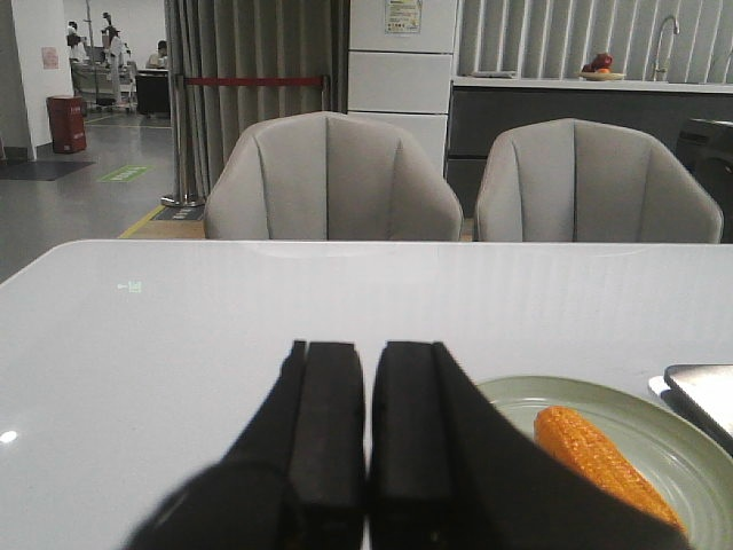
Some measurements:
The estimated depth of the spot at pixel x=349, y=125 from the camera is 1.167 m.
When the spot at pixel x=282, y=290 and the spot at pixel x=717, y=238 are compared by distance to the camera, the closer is the spot at pixel x=282, y=290.
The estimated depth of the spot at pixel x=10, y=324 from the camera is 0.583 m.
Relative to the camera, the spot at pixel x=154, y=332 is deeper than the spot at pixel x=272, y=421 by 0.490 m.
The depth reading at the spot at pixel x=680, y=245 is 0.905 m.
